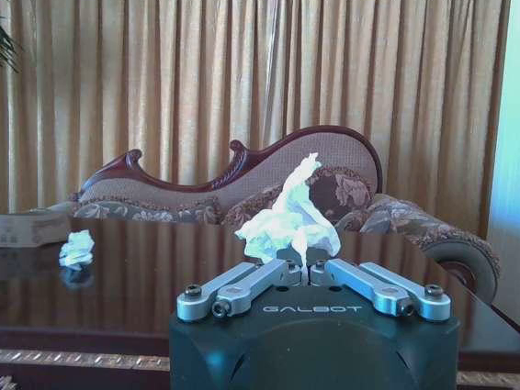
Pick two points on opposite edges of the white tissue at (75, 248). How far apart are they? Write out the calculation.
True size ≈ 4.1 cm
Edges: (62, 247), (90, 251)
Size in pixels = √((90 - 62)² + (251 - 247)²) = 28 px
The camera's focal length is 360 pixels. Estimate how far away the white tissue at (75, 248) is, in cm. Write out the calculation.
Depth = focal length · true size / size in pixels = 360 · 4.1 / 28 = 52.7 cm
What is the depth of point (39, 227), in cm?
60.1
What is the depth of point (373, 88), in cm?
248.8
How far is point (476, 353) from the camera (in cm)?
37.2
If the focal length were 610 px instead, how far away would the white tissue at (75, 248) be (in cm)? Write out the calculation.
Depth = focal length · true size / size in pixels = 610 · 4.1 / 28 = 89.3 cm
